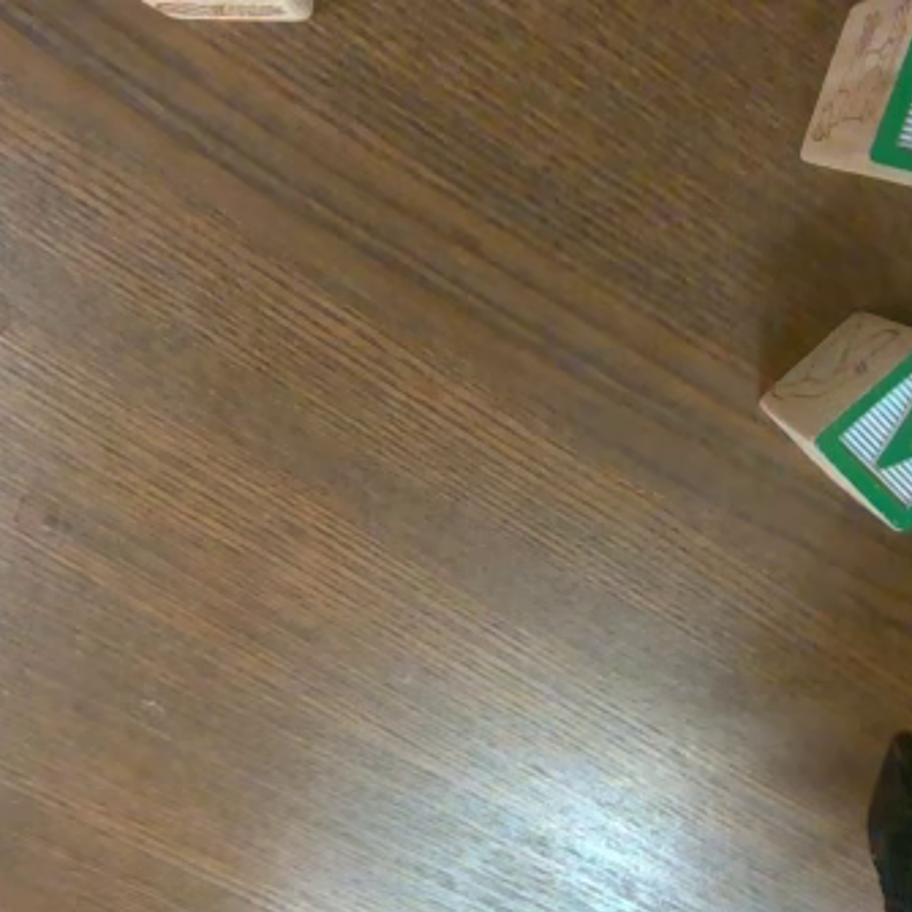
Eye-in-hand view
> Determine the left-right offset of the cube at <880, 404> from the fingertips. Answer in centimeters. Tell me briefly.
Taken left-right from the claw, the cube at <880, 404> is located 9.8 centimeters right.
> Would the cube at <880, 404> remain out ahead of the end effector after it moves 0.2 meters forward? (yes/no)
No
